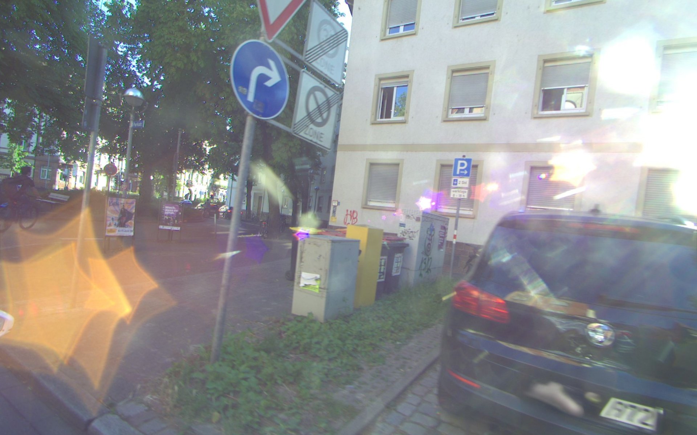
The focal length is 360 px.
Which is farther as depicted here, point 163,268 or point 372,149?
point 372,149

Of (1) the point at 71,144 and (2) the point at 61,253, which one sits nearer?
(2) the point at 61,253

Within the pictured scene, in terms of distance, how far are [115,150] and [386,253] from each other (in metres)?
20.6

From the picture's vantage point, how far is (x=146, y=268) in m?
6.90

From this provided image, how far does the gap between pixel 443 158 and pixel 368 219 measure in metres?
3.38

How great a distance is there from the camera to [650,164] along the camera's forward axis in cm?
912

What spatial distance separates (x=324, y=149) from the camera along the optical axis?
3659mm

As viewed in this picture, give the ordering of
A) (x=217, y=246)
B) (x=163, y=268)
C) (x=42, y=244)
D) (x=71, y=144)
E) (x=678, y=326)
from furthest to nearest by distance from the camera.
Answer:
(x=71, y=144) → (x=217, y=246) → (x=42, y=244) → (x=163, y=268) → (x=678, y=326)

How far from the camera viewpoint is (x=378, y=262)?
18.5 ft

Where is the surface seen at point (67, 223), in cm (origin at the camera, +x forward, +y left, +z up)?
(1401, 1106, 13)

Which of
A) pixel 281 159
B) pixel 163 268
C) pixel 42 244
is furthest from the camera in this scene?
pixel 281 159

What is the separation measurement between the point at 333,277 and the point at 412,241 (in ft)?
11.1

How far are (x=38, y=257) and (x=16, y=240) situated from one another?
2.92 metres

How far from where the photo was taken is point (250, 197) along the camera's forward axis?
46.1 meters

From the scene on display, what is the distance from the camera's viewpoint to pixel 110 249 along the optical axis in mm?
8846

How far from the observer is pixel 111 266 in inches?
266

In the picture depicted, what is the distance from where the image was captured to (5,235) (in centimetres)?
948

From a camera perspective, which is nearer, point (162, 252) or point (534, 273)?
point (534, 273)

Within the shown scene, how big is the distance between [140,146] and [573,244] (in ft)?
76.4

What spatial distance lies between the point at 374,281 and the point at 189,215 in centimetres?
2439

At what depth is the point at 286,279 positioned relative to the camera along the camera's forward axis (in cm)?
737

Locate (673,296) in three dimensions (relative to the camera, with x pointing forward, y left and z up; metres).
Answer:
(1.81, -1.63, -0.34)

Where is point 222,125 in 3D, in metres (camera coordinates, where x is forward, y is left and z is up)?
(12.06, 4.30, 3.31)
